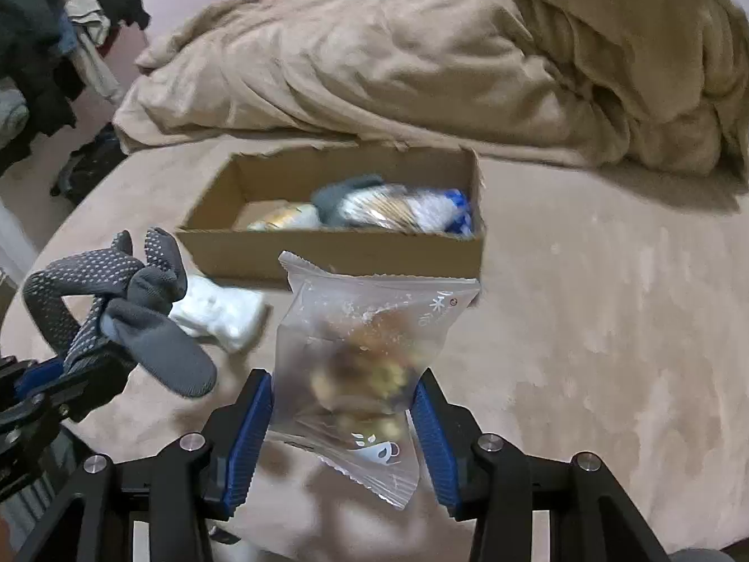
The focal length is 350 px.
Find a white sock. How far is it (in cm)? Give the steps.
Pixel: (219, 311)
Endpoints: (208, 338), (231, 287)
Size in the image = √((231 - 208)² + (338 - 287)²) = 56 px
True size ≈ 4.4 cm
Distance from the camera = focal length × true size / size in the image = 350 × 4.4 / 56 = 27.5 cm
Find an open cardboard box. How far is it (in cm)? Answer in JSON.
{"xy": [345, 254], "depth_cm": 24.9}
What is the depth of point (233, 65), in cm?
45.9
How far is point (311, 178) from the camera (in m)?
0.34
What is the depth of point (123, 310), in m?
0.13
